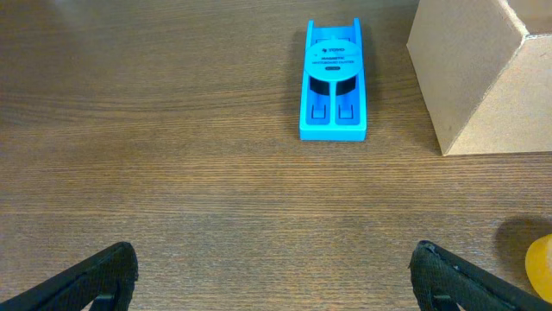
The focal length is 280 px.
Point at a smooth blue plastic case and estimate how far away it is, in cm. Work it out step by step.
Pixel: (334, 112)
Endpoints: (303, 79), (364, 79)
Size in the image = 364 − 303 = 61 px
True size ≈ 5.2 cm
Depth = focal length × true size / size in the image = 280 × 5.2 / 61 = 23.9 cm
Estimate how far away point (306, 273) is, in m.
0.185
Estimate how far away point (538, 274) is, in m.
0.155
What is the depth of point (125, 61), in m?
0.337
